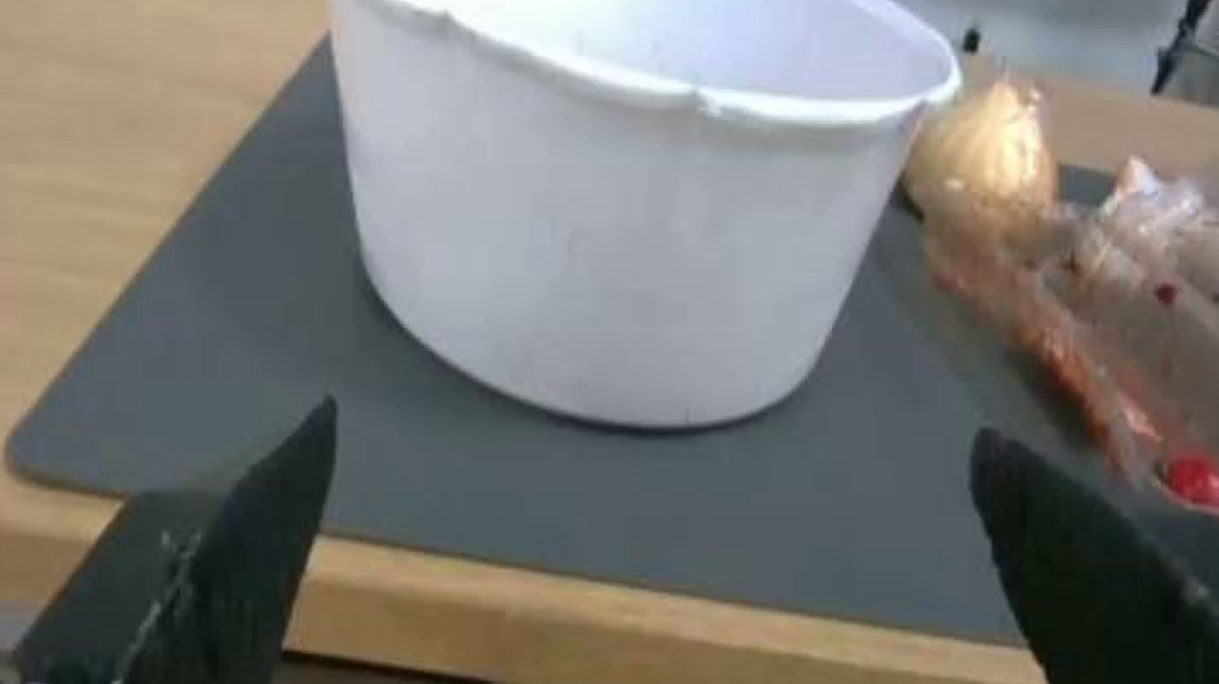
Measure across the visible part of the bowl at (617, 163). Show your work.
True size ≈ 18.1 cm
Edge pixels: (334, 60), (865, 253)
Size in the image = √((865 - 334)² + (253 - 60)²) = 565 px
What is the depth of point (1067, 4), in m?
2.845
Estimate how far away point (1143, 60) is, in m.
2.912
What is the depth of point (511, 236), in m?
0.247
